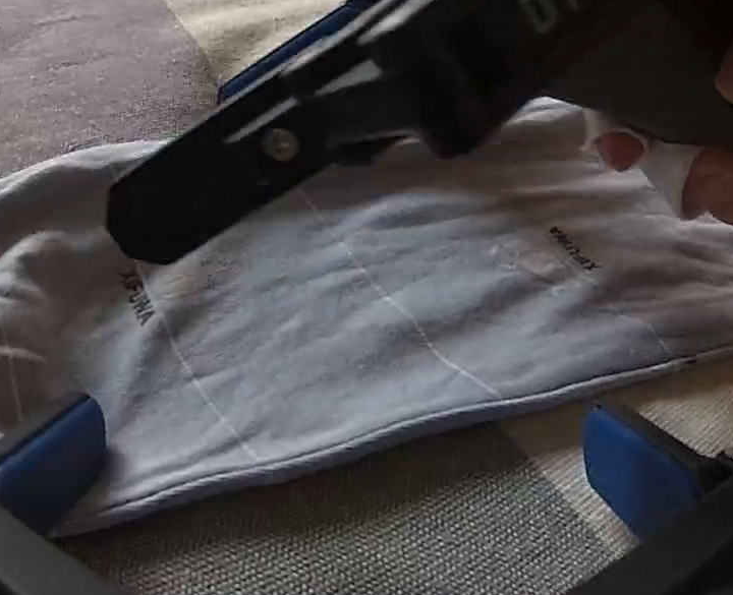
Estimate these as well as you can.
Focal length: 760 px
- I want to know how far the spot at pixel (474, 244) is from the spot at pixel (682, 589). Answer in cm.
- around 14.6 cm
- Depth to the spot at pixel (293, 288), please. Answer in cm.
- around 18.2 cm
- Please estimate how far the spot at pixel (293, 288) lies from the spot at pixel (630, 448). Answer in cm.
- around 9.1 cm
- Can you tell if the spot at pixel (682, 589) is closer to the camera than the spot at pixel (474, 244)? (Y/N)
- Y
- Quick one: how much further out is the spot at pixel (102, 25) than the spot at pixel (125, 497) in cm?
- around 11.1 cm
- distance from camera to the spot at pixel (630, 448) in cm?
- around 12.3 cm
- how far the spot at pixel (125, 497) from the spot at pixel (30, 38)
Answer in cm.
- around 17.4 cm
